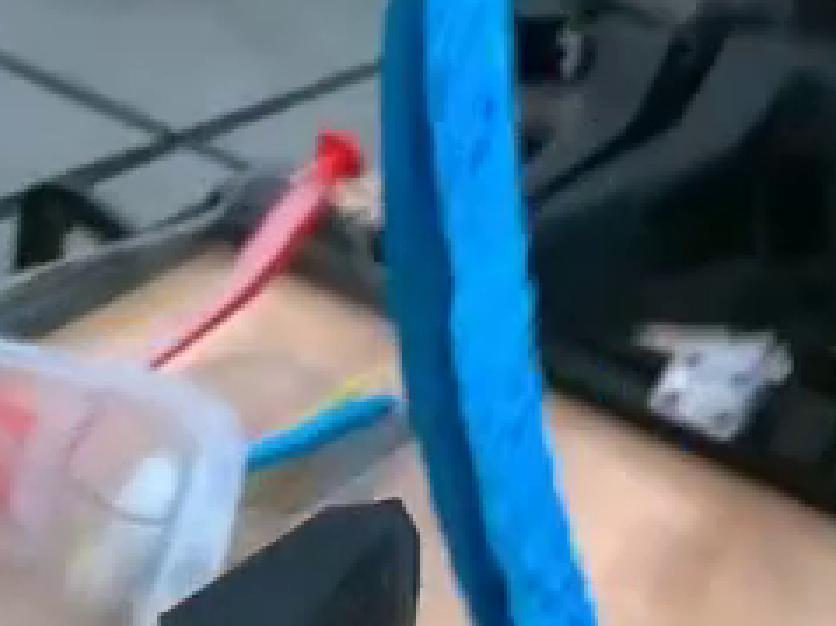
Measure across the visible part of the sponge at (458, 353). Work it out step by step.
Real size ≈ 1.9 cm
Edges: (399, 362), (538, 342)
Size in the image = sqrt((538 - 399)^2 + (362 - 342)^2) = 140 px
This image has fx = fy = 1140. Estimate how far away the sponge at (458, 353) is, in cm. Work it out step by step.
Depth = focal length * real size / size in the image = 1140 * 1.9 / 140 = 15.5 cm
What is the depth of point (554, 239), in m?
0.201
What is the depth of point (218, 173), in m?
2.697
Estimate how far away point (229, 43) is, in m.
3.455
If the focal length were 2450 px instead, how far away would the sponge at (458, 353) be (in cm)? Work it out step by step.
Depth = focal length * real size / size in the image = 2450 * 1.9 / 140 = 33.2 cm
